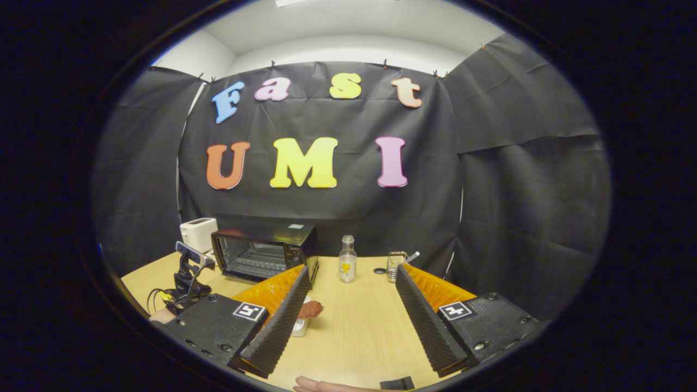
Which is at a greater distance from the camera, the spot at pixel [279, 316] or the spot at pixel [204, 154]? the spot at pixel [204, 154]
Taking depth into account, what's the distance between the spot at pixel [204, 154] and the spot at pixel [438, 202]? ~141.4 cm
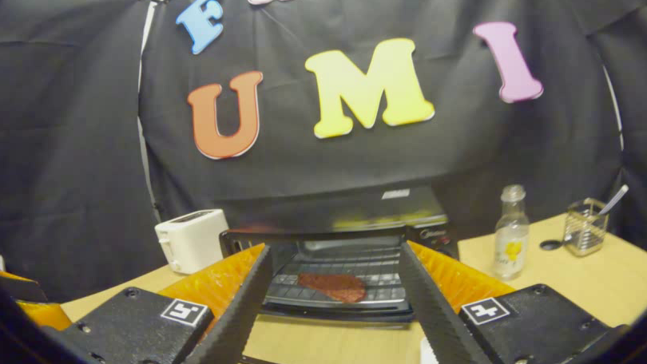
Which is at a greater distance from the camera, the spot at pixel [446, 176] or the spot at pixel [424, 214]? the spot at pixel [446, 176]
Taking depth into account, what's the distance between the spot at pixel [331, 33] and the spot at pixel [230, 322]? ~85.1 cm
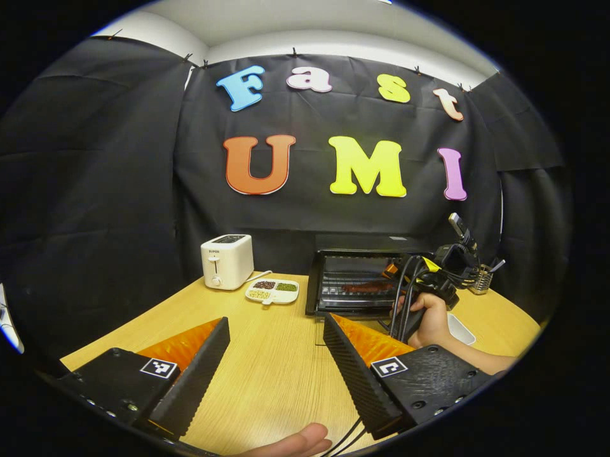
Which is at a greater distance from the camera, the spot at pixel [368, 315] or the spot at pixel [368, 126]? the spot at pixel [368, 126]
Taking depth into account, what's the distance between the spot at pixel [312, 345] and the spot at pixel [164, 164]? ~86.1 cm
